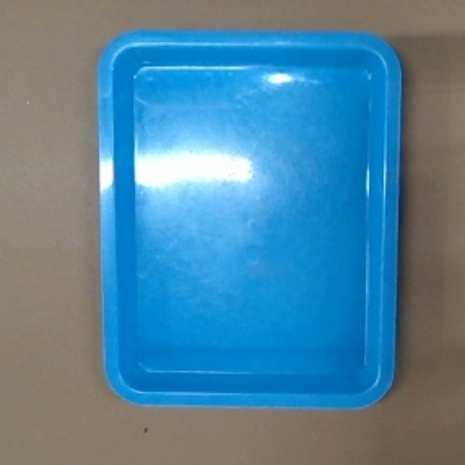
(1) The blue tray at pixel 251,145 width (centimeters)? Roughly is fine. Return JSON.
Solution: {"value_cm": 26}
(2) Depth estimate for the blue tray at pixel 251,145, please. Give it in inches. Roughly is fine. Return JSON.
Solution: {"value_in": 23}
